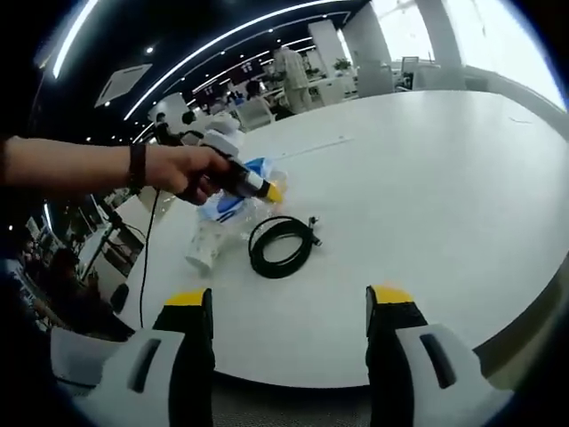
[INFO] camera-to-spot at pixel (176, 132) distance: 2.895 m
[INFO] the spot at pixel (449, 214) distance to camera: 0.216 m
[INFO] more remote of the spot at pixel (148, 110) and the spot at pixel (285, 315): the spot at pixel (148, 110)
